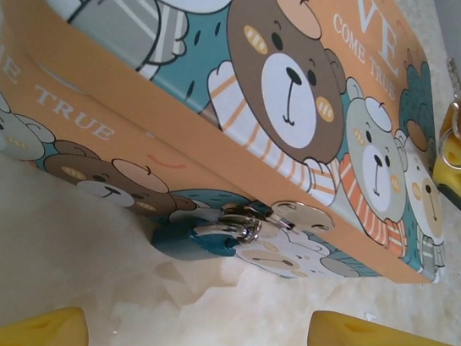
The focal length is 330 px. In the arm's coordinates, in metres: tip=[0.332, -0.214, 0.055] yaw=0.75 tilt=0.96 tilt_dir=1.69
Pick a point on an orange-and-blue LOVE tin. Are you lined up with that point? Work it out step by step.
Orange-and-blue LOVE tin: pixel (265, 127)
Going straight down, the gripper lands at: (126, 319)
Error right in the image ≈ -0.009 m, ignoring height (the point only appears right of the landing spot because of the viewpoint)
Error up in the image ≈ 0.046 m
Image right, in the arm's axes = (cos(yaw), sin(yaw)) = (cos(0.75), sin(0.75)) = (0.732, 0.682)
Image up, in the arm's axes = (-sin(yaw), cos(yaw)) = (-0.682, 0.732)
Move = error right * image right + error up * image up = -0.009 * (0.732, 0.682) + 0.046 * (-0.682, 0.732) = (-0.038, 0.028) m
Target = tip + move = (0.332, -0.214) + (-0.038, 0.028) = (0.294, -0.186) m
Length of the move = sqrt((-0.038)^2 + 0.028^2) = 0.047 m
Lined up (within 0.02 m)? 0.047 >= 0.02, so no
